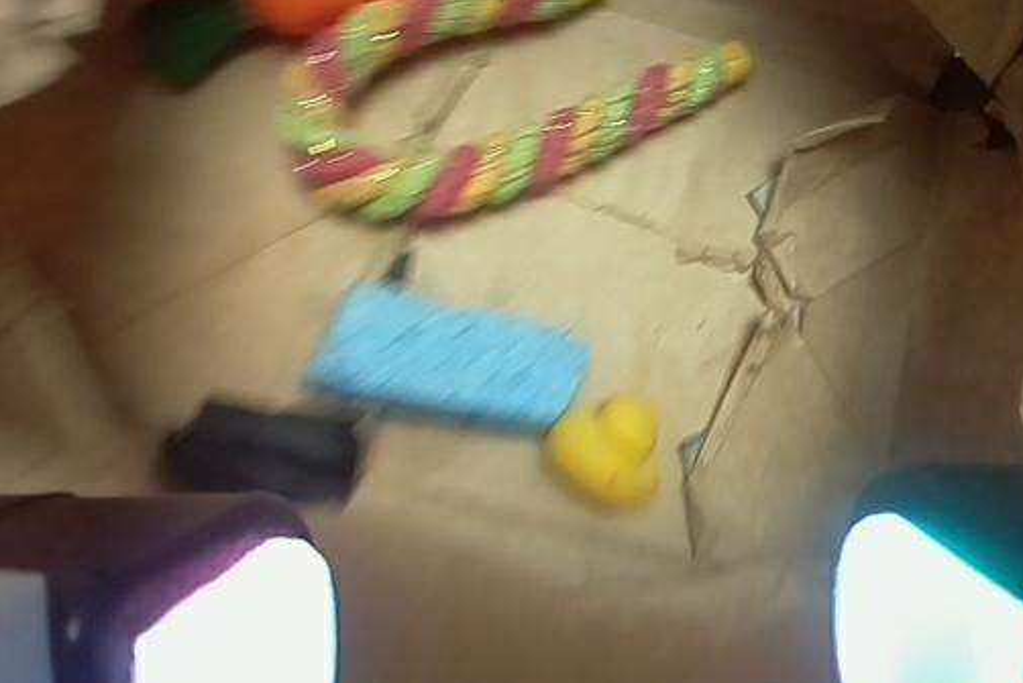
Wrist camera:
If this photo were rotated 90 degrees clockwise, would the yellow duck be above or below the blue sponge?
Below

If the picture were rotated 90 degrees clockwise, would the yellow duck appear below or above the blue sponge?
Below

